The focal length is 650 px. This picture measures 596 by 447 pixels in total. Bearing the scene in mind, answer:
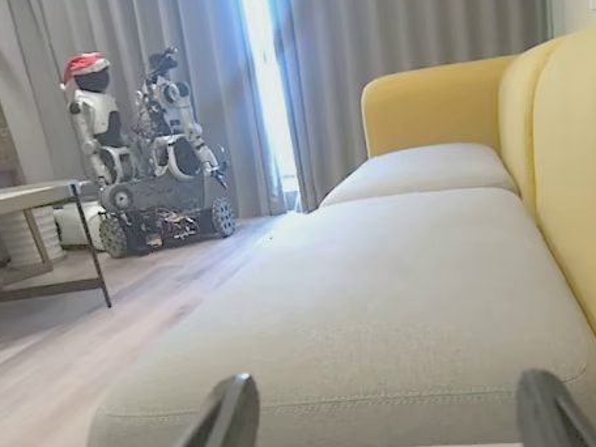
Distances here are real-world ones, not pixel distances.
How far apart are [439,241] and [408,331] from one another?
40.0cm

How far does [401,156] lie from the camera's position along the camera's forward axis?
2.54 m

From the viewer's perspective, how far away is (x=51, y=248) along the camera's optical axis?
11.823 feet

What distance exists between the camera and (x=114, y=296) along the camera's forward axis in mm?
2666

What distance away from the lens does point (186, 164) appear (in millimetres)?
3651

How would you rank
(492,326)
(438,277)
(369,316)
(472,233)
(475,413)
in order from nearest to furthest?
(475,413) < (492,326) < (369,316) < (438,277) < (472,233)

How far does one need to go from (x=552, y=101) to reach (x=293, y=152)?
2.85m

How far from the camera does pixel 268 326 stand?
0.76m

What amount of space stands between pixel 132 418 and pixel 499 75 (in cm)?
238.1

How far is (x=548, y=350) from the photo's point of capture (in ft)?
1.97

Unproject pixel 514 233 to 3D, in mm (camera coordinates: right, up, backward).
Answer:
(358, -14, -1050)

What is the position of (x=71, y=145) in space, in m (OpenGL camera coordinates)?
(-1.343, 0.442, -4.196)

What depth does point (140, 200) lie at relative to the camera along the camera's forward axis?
355.7 centimetres

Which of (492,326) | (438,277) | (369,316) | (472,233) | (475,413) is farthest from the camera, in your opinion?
(472,233)

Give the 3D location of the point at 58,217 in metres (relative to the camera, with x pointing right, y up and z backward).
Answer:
(-1.305, 0.014, -3.785)

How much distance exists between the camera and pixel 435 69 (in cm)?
286.3

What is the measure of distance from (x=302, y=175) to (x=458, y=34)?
1.16m

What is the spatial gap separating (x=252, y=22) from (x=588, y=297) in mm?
3353

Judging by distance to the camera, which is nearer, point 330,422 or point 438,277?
point 330,422

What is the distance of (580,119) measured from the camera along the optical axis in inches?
32.73

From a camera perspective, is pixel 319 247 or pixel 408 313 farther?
pixel 319 247

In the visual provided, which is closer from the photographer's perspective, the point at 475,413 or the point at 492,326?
the point at 475,413

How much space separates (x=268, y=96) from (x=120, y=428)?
11.082ft
